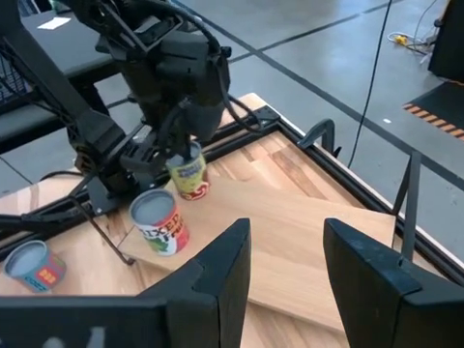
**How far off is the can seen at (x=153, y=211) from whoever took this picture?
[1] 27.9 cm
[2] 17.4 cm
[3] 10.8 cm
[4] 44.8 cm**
[4]

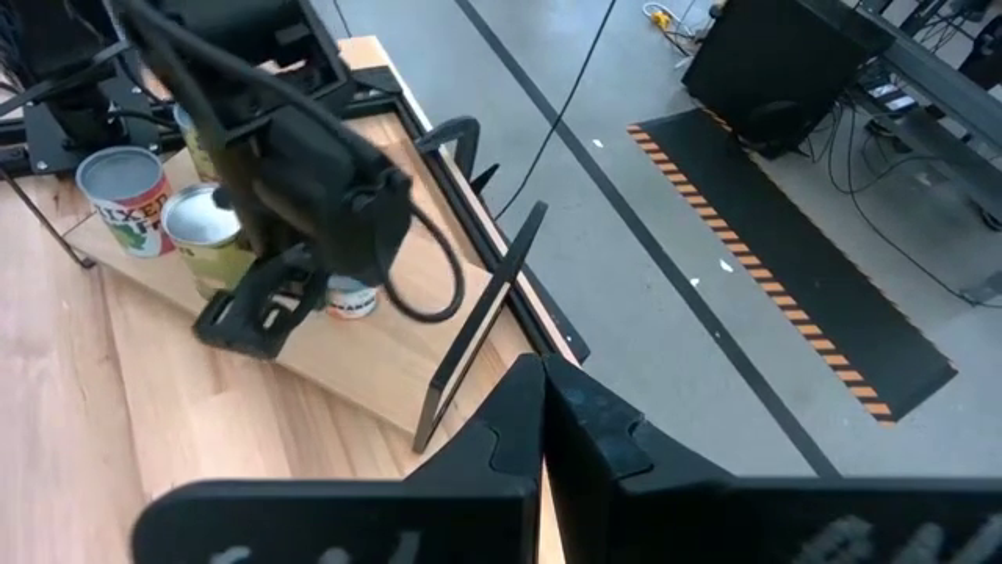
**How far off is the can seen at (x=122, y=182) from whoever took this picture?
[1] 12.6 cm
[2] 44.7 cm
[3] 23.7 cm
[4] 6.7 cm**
[2]

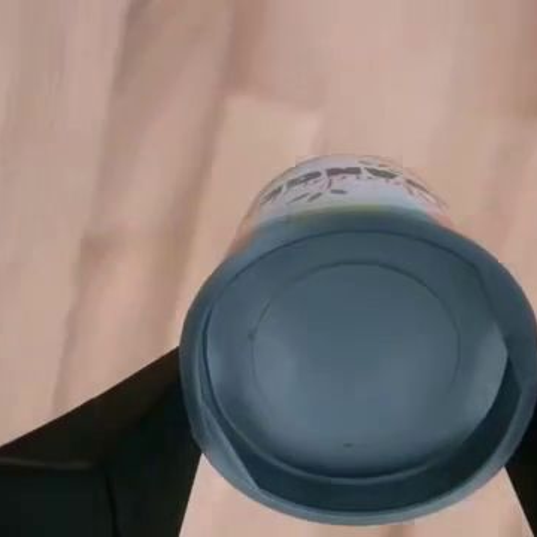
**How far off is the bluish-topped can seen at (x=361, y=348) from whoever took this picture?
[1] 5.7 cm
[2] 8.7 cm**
[2]

